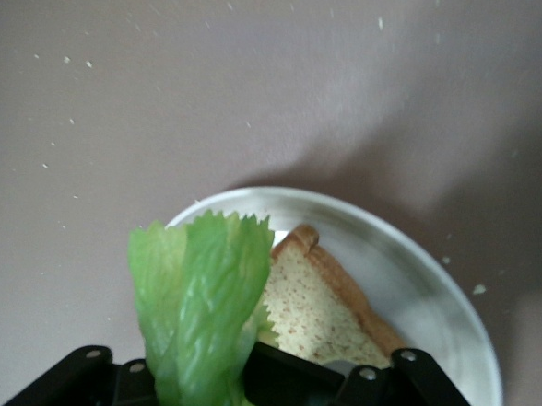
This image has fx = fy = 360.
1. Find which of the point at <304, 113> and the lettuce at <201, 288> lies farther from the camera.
The point at <304, 113>
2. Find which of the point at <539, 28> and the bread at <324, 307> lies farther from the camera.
The bread at <324, 307>
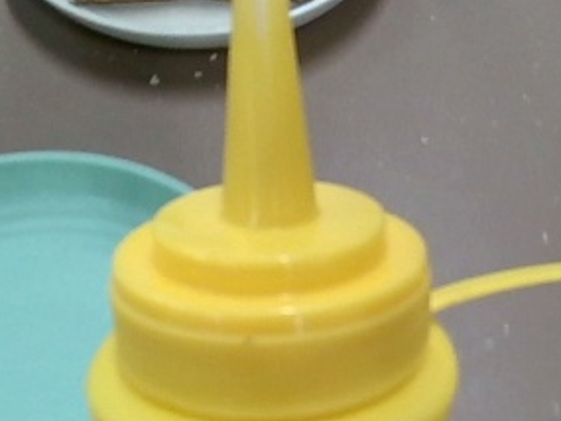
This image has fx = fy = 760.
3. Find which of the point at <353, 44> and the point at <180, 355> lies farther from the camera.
The point at <353, 44>
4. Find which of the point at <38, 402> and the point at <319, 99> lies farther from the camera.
The point at <319, 99>
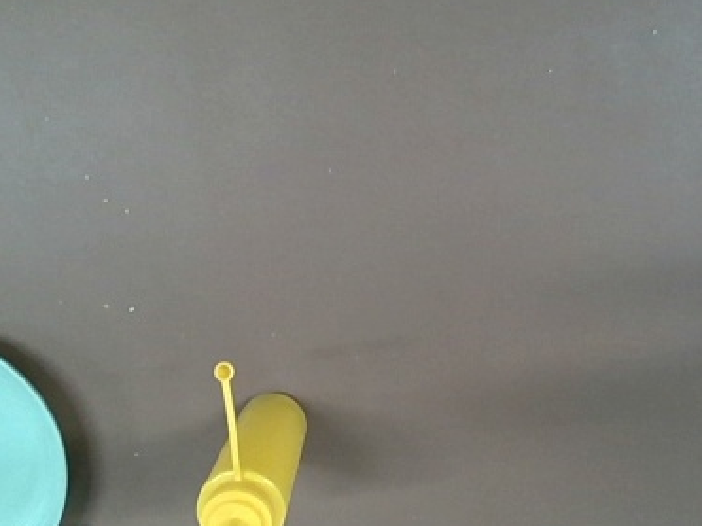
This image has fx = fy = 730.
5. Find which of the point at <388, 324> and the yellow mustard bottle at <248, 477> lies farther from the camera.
The point at <388, 324>
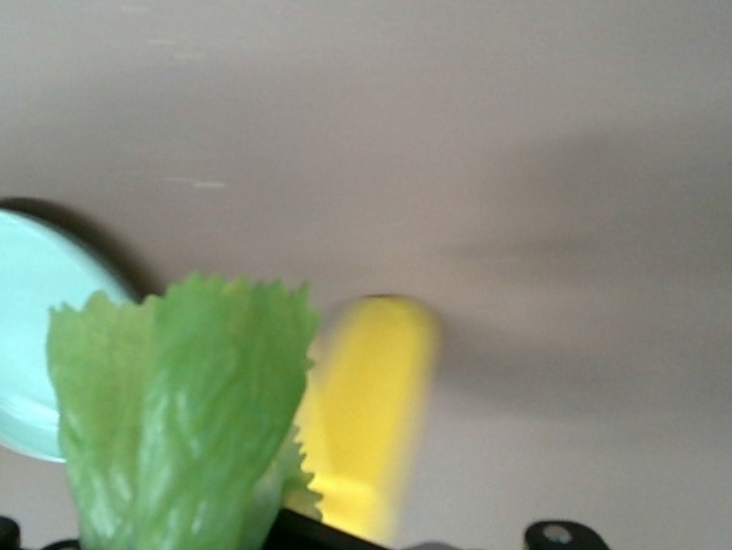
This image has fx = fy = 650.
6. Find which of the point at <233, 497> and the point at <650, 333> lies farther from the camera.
The point at <650, 333>
